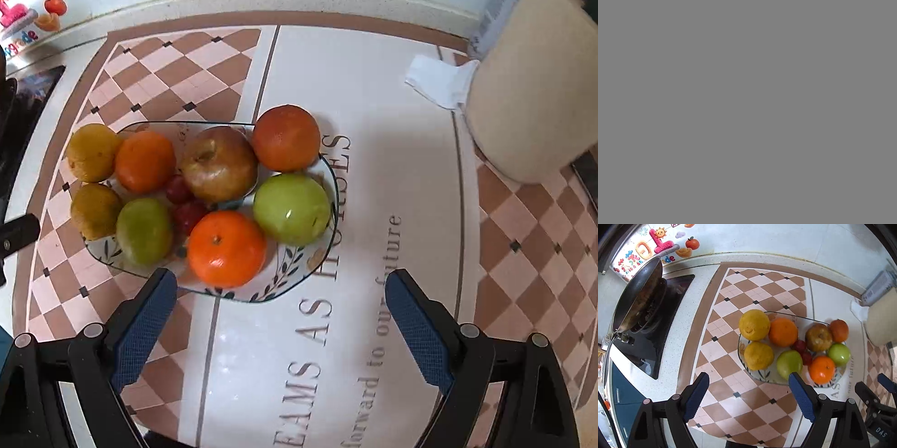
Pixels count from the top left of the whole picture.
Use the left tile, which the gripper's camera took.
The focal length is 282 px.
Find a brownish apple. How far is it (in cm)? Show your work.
Pixel: (221, 163)
Edge pixels: (185, 182), (252, 149)
Apparent span = sqrt((252 - 185)**2 + (182 - 149)**2) = 75 px
Real span ~ 5.9 cm
Distance from the camera = focal length * real span / apparent span = 282 * 5.9 / 75 = 22.2 cm
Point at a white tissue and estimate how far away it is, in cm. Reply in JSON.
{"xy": [441, 79], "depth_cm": 27.3}
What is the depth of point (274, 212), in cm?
20.0
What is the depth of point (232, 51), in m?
0.330
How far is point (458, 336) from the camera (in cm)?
6.7
